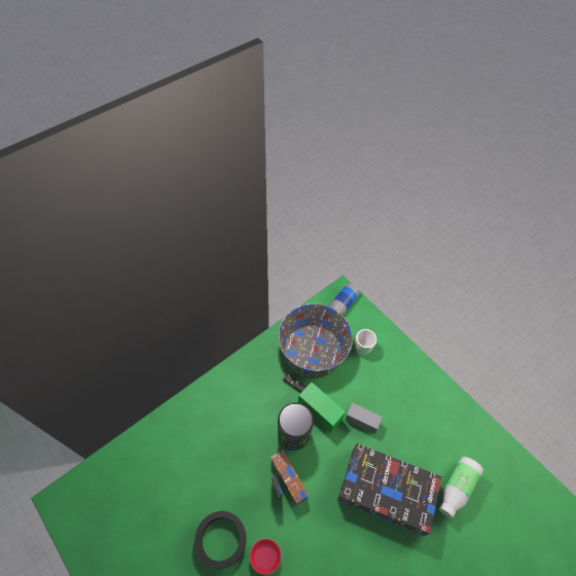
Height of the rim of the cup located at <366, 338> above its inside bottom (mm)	62
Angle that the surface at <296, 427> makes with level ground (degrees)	0
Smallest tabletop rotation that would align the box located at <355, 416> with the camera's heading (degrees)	66
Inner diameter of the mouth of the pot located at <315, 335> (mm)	169
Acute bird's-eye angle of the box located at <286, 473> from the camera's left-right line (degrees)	60
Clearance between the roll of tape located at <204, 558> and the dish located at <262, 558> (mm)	14
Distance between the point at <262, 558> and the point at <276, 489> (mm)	134
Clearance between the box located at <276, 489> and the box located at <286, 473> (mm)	11
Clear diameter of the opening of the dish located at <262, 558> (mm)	58
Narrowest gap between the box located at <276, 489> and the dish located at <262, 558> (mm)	73
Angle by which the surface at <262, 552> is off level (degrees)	1
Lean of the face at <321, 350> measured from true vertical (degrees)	90
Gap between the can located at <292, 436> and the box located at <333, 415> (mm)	20
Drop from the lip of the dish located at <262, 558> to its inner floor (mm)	15
